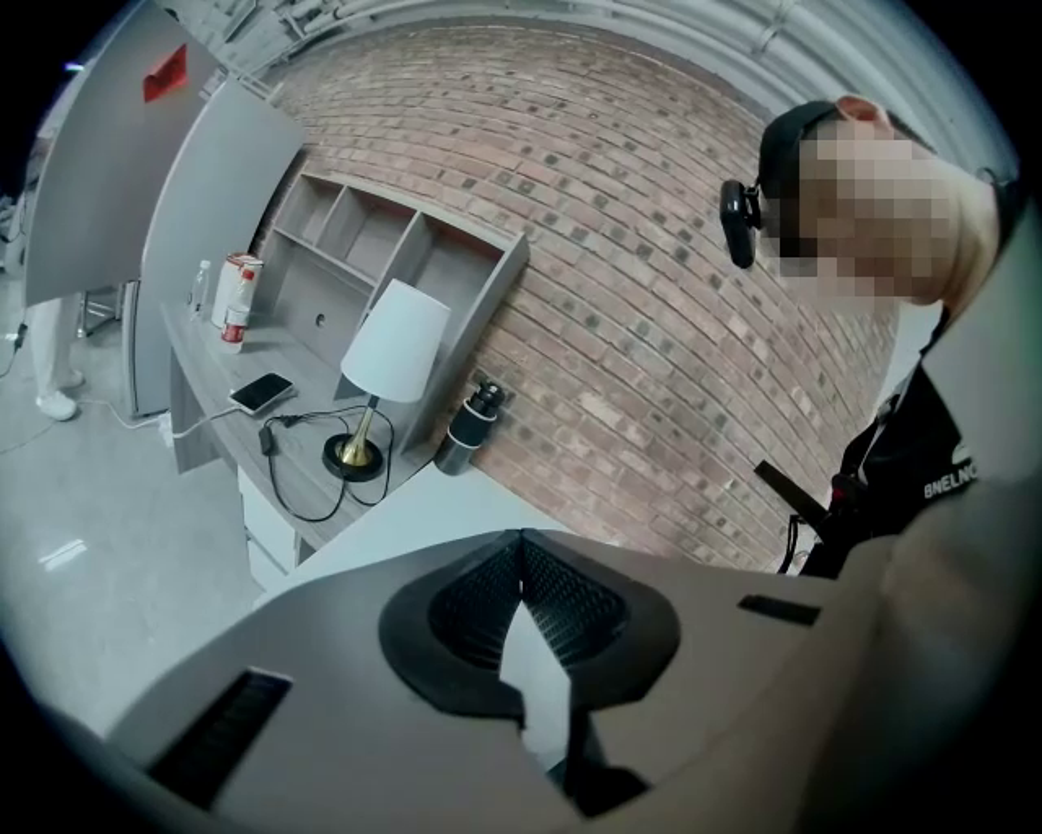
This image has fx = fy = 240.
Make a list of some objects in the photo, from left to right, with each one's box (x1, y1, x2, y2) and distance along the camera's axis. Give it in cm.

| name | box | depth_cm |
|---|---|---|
| gray wooden shelf | [254, 171, 529, 450] | 57.0 |
| white table lamp | [324, 280, 449, 482] | 35.9 |
| black bottle | [433, 381, 506, 476] | 55.5 |

